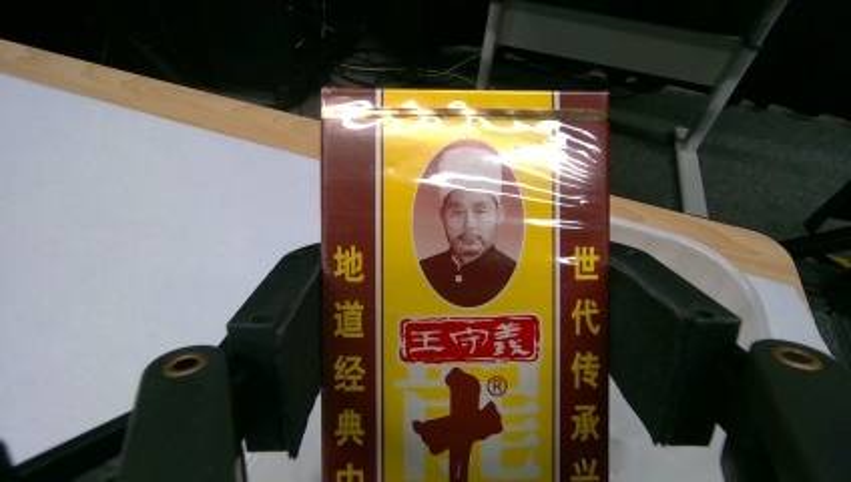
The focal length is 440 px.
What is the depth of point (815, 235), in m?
1.041
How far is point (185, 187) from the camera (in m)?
0.304
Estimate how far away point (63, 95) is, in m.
0.364
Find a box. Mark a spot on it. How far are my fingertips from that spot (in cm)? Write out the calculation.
Where the fingertips would meet: at (459, 266), depth: about 11.2 cm
Box: at (464, 171), depth: about 8.7 cm
Ahead = object depth - fingertip depth = 8.7 - 11.2 = -2.5 cm
Right of the fingertips: about -0.1 cm
Down from the fingertips: about -2.0 cm
Straight-line distance = sqrt(ahead^2 + right^2 + down^2) = sqrt((-2.5)^2 + (-0.1)^2 + (-2.0)^2) = 3.2 cm
